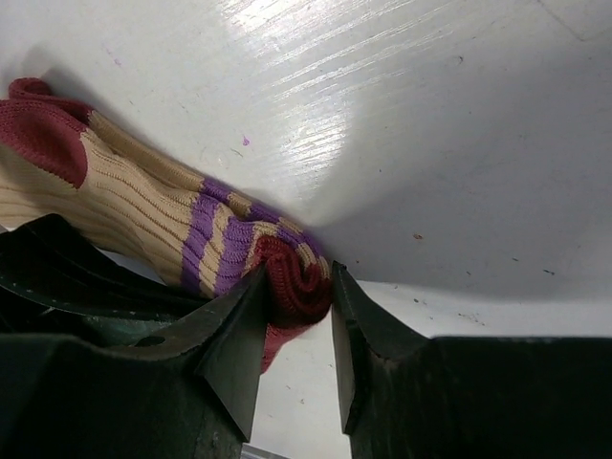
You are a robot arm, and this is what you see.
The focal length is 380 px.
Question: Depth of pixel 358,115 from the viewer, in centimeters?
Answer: 10.7

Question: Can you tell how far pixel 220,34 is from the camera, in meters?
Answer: 0.110

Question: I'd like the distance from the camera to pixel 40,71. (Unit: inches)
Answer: 6.0

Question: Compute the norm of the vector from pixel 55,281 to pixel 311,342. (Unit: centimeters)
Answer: 12.2

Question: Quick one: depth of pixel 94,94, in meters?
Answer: 0.148

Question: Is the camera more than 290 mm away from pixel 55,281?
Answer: No

